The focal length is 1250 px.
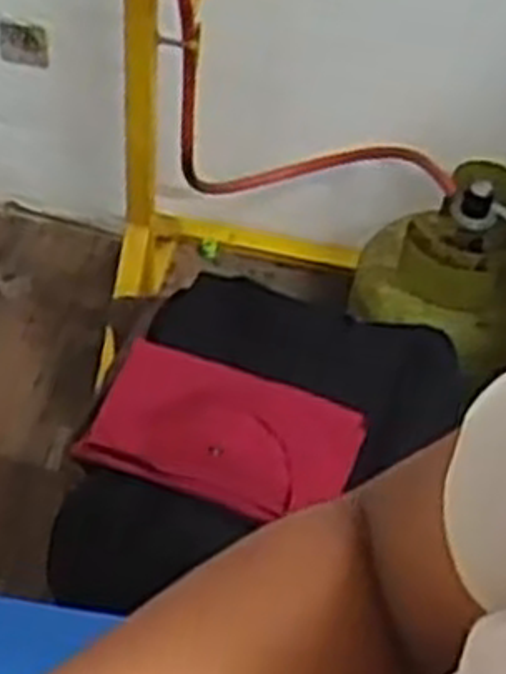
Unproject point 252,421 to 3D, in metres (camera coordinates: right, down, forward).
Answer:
(-0.001, 0.083, 1.212)

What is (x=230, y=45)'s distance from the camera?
1.57m

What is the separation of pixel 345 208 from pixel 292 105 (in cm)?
30.5

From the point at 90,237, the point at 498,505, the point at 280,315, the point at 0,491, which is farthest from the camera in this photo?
the point at 90,237

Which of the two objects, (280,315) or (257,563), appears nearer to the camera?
(257,563)

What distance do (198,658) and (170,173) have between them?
163.6 centimetres

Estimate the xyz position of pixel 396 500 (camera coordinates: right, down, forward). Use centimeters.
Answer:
(5.5, 6.2, 47.3)

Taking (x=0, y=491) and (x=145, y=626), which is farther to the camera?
(x=0, y=491)

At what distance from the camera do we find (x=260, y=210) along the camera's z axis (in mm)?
1976

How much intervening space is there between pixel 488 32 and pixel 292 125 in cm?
28.9

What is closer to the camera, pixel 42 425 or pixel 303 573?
pixel 303 573

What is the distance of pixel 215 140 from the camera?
5.815 ft

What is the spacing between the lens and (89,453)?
47.45 inches

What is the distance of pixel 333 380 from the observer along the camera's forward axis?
1.32m

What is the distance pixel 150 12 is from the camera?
5.069ft

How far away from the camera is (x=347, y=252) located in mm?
2074

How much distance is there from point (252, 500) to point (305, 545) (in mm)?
725

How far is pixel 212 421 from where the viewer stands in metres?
1.21

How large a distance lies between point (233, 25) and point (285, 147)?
29.9 centimetres

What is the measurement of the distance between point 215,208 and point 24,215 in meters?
0.39

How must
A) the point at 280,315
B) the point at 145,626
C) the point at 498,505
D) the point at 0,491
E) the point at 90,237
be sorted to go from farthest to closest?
1. the point at 90,237
2. the point at 0,491
3. the point at 280,315
4. the point at 145,626
5. the point at 498,505

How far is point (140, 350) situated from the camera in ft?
4.22

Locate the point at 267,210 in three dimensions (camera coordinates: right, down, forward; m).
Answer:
(0.022, -0.196, 1.973)
